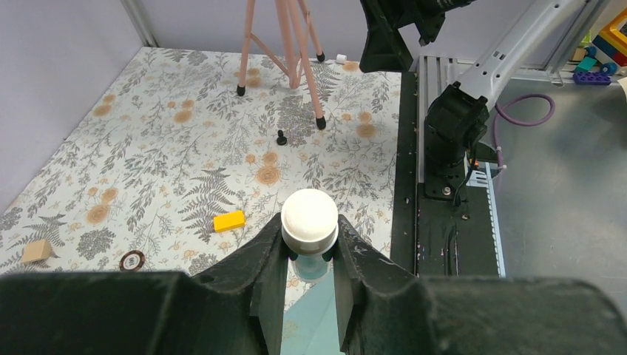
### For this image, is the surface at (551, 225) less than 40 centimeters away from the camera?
no

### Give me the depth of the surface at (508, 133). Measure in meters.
0.629 meters

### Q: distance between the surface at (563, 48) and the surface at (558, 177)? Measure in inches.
12.6 inches

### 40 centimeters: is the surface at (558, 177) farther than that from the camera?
yes

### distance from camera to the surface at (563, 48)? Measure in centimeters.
68.2 centimeters

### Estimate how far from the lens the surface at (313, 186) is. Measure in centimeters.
58.2 centimeters

